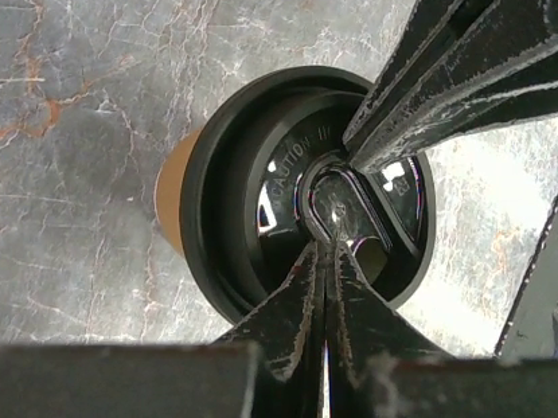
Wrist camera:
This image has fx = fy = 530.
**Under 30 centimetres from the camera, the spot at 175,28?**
Yes

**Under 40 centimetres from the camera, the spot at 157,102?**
Yes

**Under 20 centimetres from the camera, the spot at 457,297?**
No

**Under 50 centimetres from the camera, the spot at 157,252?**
Yes

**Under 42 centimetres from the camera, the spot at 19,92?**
Yes

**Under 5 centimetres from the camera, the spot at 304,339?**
No

